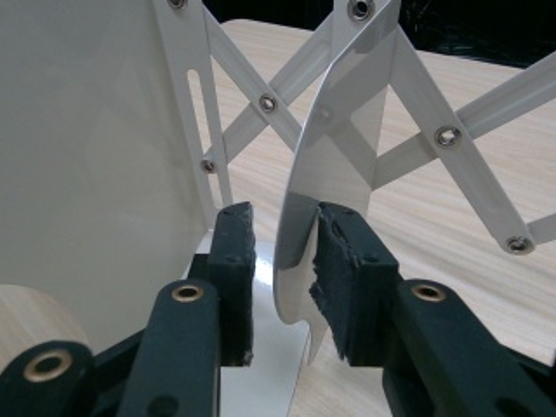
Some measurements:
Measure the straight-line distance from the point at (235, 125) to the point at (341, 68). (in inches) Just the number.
4.6
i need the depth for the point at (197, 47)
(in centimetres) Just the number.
17.6
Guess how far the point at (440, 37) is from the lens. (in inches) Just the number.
78.6
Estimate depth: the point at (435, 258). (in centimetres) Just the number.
24.0
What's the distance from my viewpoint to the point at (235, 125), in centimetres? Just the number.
20.2
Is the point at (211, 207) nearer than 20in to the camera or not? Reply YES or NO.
YES
